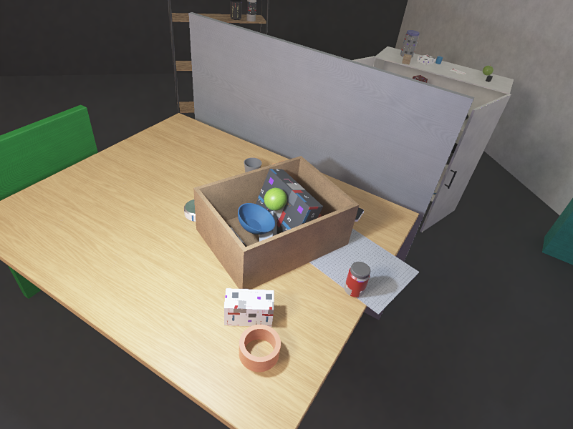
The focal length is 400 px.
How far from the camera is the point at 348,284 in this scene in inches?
44.68

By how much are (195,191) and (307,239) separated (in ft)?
1.189

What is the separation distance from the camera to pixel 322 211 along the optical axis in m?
1.361

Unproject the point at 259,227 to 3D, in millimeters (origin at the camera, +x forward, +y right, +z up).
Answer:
(1212, -81, -40)

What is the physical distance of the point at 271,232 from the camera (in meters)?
1.193

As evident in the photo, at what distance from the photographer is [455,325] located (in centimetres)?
211.1

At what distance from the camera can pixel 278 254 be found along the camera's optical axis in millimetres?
1117

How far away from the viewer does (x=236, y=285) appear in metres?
1.145

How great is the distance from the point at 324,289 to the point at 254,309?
25.2 cm

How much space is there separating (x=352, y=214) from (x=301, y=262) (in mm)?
215

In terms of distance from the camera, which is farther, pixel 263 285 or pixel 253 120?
pixel 253 120

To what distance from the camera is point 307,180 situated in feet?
4.516

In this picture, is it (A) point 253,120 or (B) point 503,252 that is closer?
(A) point 253,120

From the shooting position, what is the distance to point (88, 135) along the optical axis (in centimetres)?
188.8

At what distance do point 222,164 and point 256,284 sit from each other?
631 millimetres

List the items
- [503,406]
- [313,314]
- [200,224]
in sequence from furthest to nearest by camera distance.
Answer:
[503,406]
[200,224]
[313,314]

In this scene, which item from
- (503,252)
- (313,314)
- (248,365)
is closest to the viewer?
(248,365)

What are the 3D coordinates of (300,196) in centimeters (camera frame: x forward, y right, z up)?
(119.5, 4.2, 5.2)

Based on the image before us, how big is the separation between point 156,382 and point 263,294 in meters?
1.003

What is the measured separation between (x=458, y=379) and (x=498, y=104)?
1.499 meters

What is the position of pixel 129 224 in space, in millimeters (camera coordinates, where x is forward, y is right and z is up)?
(1292, -508, -34)

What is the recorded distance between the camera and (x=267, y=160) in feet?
5.423
